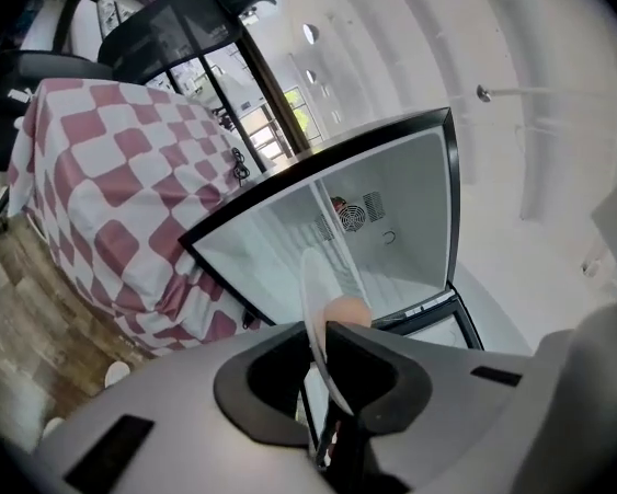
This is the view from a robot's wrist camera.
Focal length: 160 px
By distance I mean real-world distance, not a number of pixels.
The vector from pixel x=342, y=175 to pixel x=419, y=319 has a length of thirty-eight centimetres.
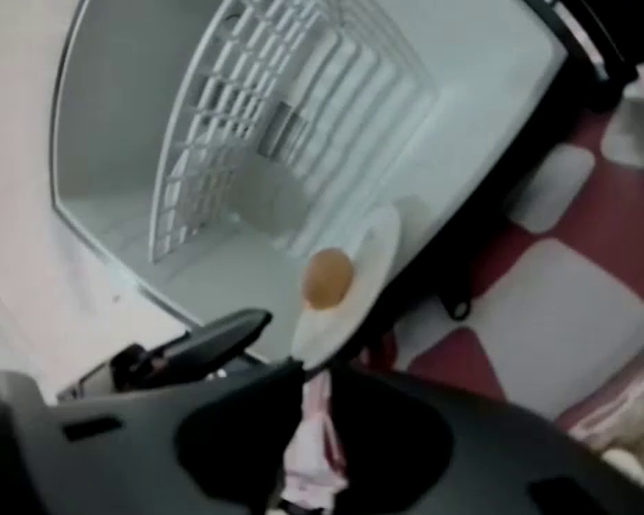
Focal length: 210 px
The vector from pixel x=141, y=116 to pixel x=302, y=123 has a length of twenty-five centimetres.
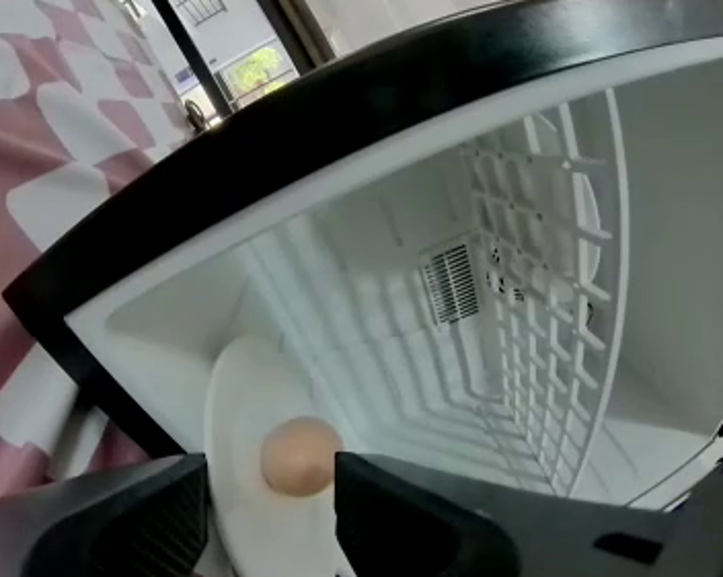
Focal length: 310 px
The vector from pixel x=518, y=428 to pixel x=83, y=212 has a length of forty-seven centimetres.
